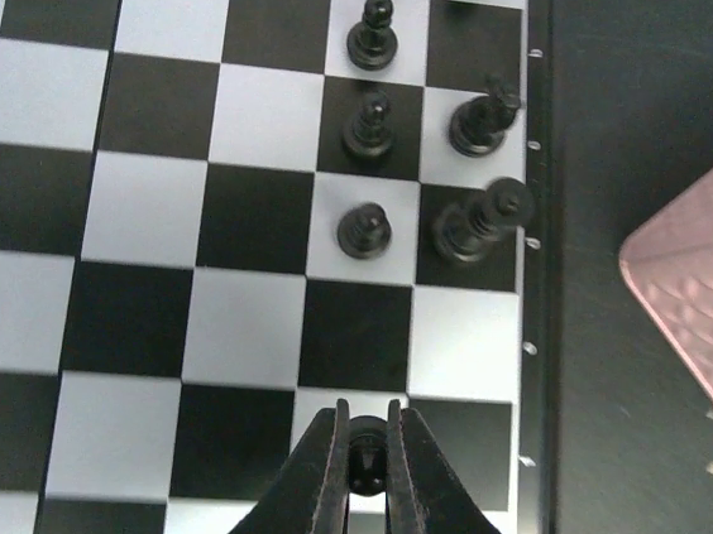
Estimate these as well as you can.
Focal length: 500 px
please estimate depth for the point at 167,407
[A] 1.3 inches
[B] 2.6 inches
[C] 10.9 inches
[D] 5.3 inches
D
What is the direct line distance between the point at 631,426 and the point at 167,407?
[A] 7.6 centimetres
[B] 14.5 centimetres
B
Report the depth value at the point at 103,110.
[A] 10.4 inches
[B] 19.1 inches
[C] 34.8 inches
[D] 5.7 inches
D
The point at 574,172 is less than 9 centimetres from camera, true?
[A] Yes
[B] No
B
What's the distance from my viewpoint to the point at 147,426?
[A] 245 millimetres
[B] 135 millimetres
B
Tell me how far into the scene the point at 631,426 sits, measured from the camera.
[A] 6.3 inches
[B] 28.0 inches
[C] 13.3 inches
A
